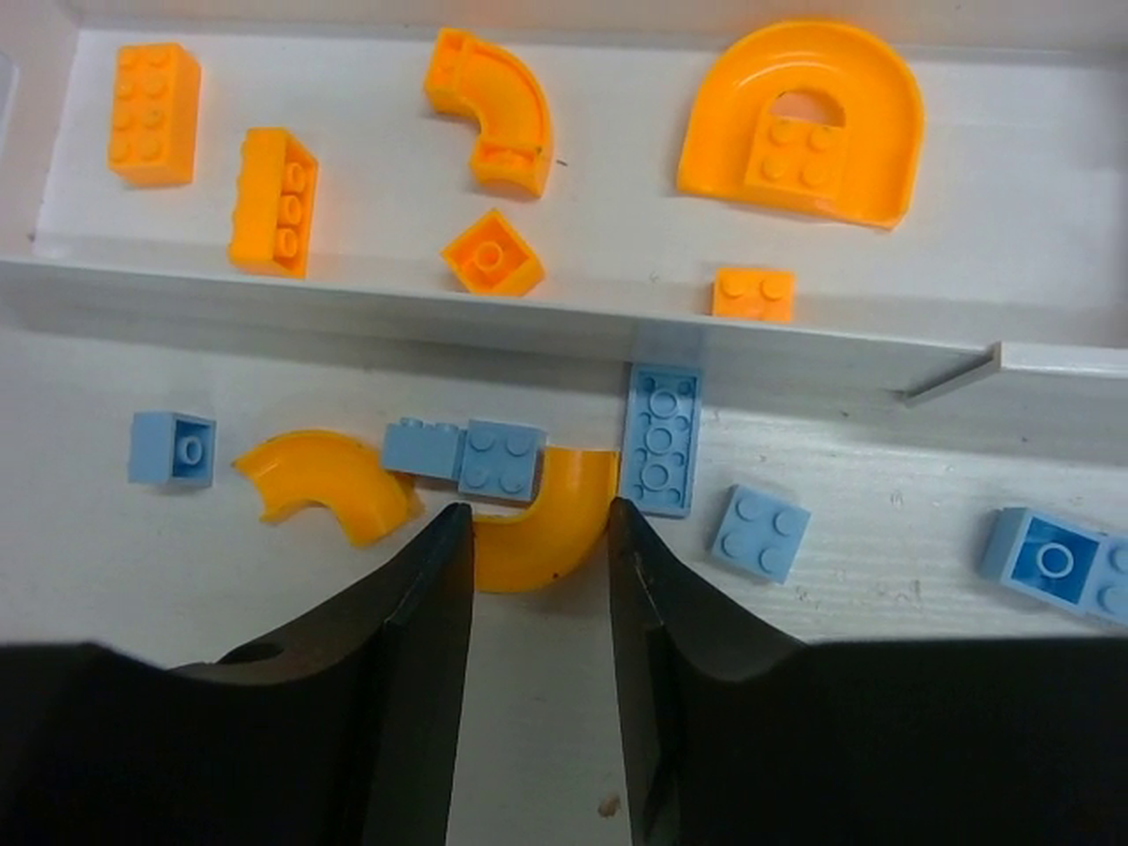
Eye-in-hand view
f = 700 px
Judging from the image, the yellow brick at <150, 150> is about 3.3 cm long.
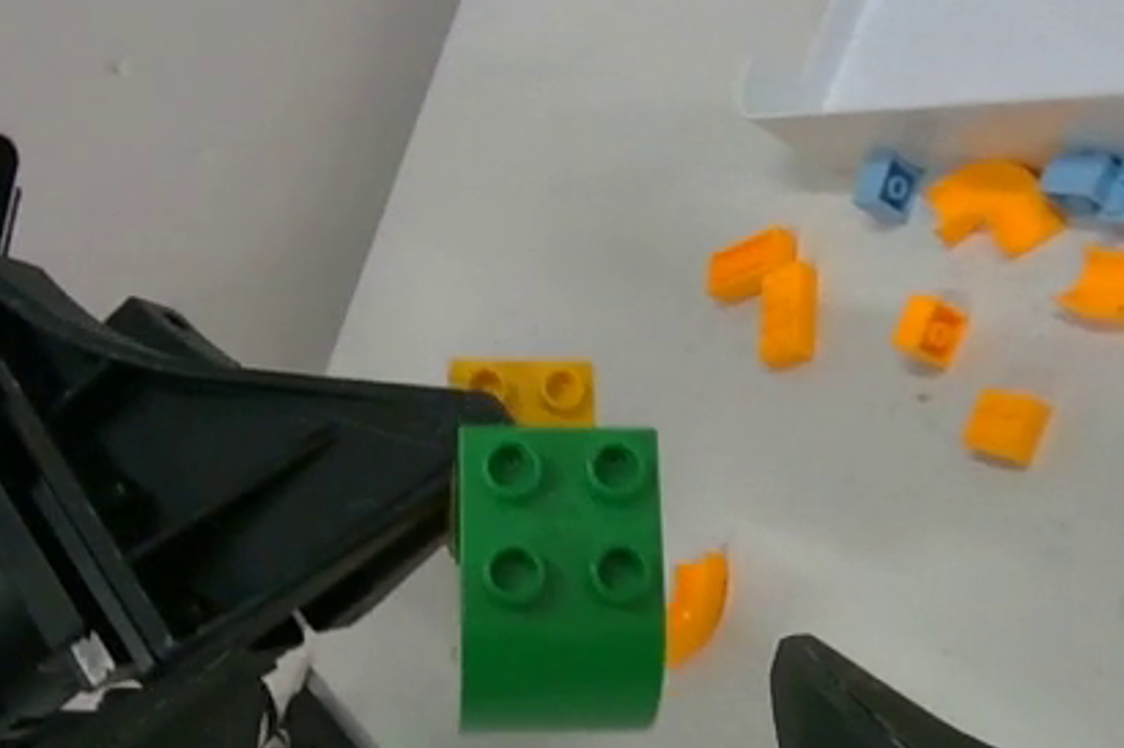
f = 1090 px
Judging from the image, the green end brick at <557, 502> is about 4.6 cm long.
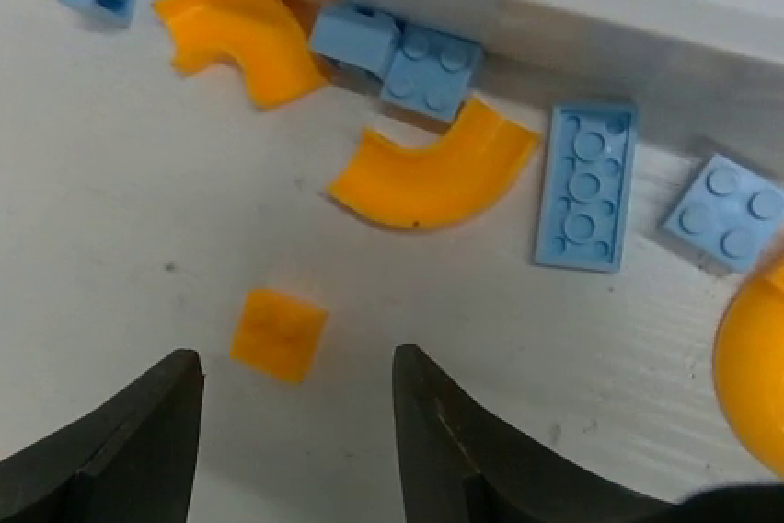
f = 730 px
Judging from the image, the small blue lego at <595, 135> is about 3.2 cm long.
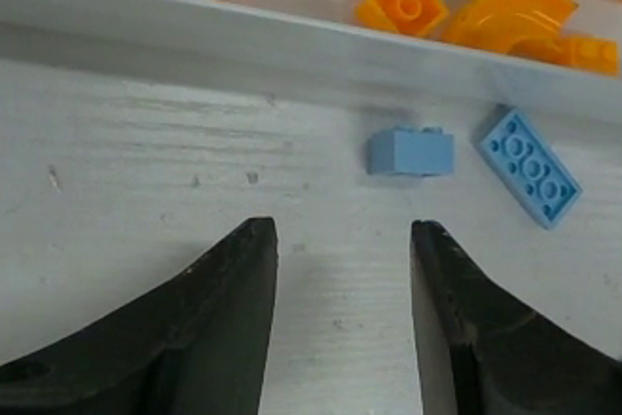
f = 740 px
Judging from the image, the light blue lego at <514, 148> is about 3.2 cm long.
